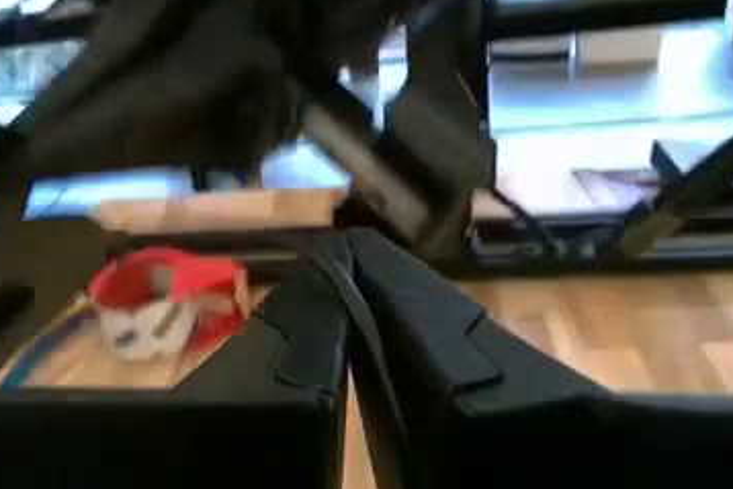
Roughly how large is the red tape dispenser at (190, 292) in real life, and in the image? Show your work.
True span ~ 12.0 cm
Endpoints: (100, 318), (244, 278)
Span in pixels = sqrt((244 - 100)**2 + (318 - 278)**2) = 149 px
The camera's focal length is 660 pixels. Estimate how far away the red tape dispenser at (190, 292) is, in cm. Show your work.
Distance from the camera = focal length * true span / span in pixels = 660 * 12.0 / 149 = 53.2 cm
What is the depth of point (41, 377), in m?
0.545
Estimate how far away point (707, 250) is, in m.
0.530
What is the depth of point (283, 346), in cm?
6.6
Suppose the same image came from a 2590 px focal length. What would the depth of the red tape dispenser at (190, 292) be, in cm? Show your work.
Distance from the camera = focal length * true span / span in pixels = 2590 * 12.0 / 149 = 208.6 cm
